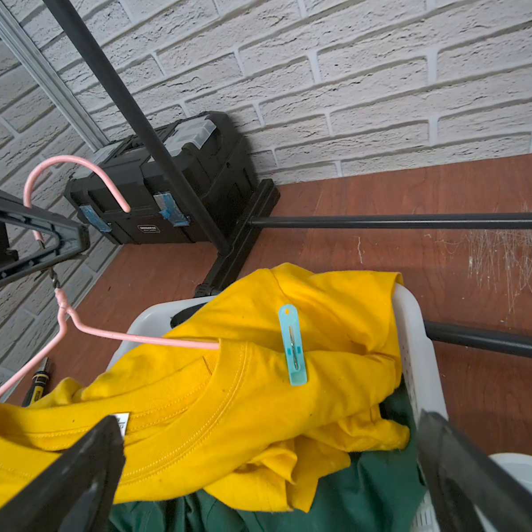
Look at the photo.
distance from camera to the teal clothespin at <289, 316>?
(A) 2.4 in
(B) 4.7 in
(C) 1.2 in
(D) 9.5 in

(D)

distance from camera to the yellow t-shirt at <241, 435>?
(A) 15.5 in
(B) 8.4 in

(B)

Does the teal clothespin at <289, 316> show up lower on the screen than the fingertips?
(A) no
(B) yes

(A)

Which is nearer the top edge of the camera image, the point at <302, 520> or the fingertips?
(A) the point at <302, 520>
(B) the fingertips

(B)

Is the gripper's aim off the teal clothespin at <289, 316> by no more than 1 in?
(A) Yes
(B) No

(B)

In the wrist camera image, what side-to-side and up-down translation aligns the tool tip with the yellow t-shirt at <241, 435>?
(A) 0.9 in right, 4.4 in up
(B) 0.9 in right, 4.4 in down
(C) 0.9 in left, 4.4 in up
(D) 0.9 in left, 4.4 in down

(D)

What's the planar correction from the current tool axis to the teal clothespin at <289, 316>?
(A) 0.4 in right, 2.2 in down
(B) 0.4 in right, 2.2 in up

(A)

